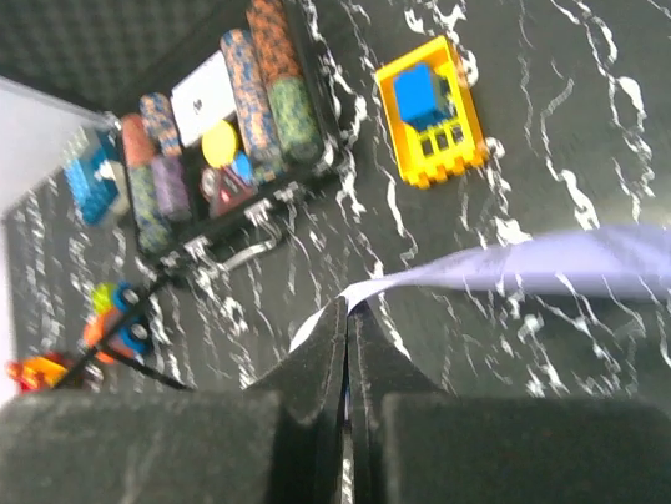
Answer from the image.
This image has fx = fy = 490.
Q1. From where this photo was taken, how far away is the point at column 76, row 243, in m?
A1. Close to 0.746 m.

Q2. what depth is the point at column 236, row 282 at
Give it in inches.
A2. Estimated at 21.4 in.

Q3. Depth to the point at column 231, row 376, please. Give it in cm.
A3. It's roughly 53.8 cm from the lens.

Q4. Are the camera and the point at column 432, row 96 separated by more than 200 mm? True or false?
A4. True.

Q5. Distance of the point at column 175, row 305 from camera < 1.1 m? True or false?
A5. True.

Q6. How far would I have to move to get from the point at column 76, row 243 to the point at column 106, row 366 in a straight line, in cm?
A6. It's about 19.6 cm.

